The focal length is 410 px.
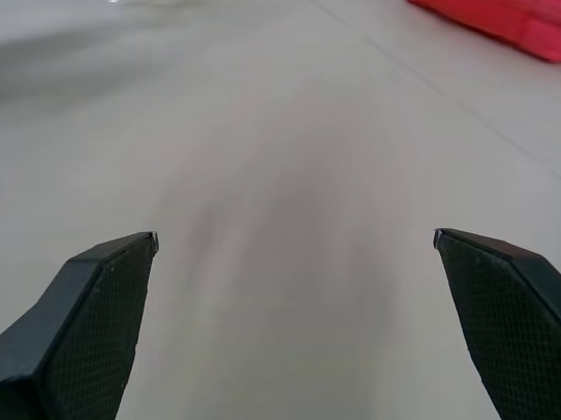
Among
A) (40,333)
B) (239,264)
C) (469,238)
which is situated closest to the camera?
(40,333)

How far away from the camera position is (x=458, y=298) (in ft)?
0.302

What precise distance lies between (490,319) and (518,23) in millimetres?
490

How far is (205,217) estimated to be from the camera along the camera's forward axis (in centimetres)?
23.5

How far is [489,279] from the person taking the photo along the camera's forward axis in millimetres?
78

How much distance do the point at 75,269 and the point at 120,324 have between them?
15mm

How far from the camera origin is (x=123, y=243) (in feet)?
0.268

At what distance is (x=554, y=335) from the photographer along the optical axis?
62mm

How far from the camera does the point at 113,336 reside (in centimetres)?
7.4

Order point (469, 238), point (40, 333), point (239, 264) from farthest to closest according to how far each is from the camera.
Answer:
1. point (239, 264)
2. point (469, 238)
3. point (40, 333)

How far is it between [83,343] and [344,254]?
0.168 m

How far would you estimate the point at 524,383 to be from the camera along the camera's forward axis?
0.223 ft

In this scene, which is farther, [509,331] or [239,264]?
[239,264]

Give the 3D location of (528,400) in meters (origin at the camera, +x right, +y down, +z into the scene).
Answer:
(0.041, 0.032, 0.067)

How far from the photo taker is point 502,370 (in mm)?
74

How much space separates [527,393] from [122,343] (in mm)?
73

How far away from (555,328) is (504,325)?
0.012 meters

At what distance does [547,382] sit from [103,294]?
74 mm

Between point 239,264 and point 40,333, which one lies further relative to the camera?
point 239,264

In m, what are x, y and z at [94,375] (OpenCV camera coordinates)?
(-0.031, 0.027, 0.066)

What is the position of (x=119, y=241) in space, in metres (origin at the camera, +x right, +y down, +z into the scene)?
(-0.033, 0.007, 0.083)

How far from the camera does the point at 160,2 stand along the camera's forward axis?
1.472 ft
